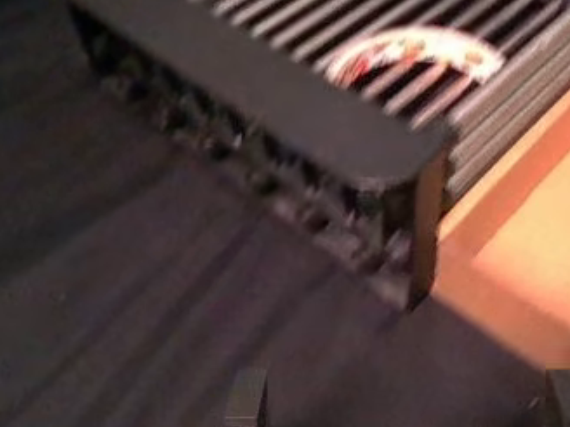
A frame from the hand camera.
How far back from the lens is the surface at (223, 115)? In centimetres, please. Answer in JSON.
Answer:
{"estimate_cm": 31.4}
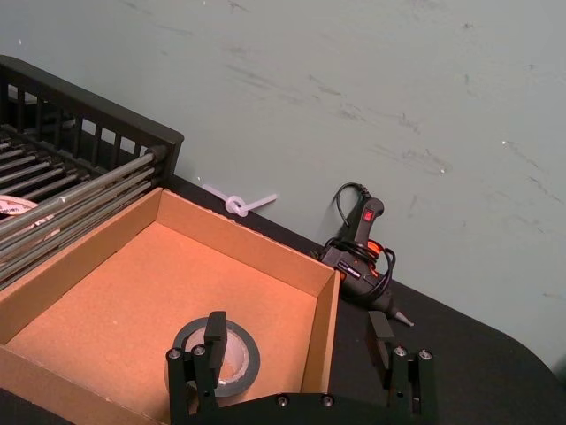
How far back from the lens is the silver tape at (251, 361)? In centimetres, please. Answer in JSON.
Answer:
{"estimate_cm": 23.5}
